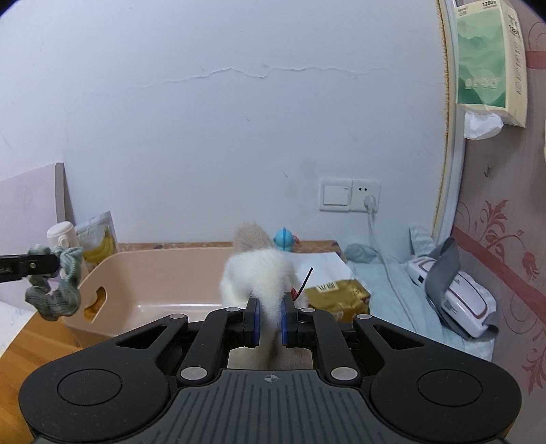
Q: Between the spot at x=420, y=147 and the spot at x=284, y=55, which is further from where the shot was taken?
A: spot at x=420, y=147
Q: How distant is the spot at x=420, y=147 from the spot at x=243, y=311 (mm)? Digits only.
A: 725
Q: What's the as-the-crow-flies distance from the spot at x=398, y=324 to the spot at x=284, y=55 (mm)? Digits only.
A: 639
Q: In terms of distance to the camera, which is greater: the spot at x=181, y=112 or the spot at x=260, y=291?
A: spot at x=181, y=112
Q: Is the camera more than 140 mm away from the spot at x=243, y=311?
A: No.
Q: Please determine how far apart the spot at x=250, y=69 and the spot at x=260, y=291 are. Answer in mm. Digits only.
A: 593
